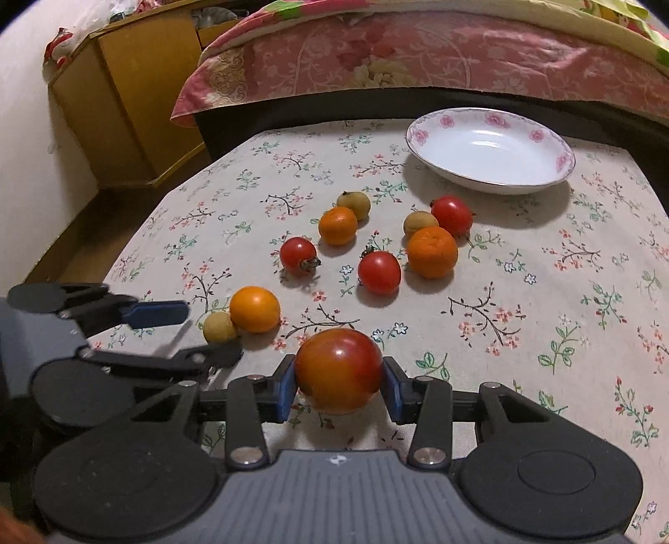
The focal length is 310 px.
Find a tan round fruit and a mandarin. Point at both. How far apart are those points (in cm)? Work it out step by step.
Tan round fruit: pixel (356, 201), depth ≈ 24.4 cm
Mandarin: pixel (430, 248), depth ≈ 19.2 cm
Offset across the image ≈ 6.3 cm
Depth offset = 24.4 - 19.2 = 5.2 cm
Distance = sqrt(offset across the image^2 + depth offset^2) = sqrt(6.3^2 + 5.2^2) = 8.2 cm
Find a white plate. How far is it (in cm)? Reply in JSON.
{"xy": [484, 150], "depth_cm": 28.8}
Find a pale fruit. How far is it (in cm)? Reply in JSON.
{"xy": [219, 329], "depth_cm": 19.1}
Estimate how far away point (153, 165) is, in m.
0.715
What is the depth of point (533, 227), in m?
0.217
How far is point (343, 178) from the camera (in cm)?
30.5
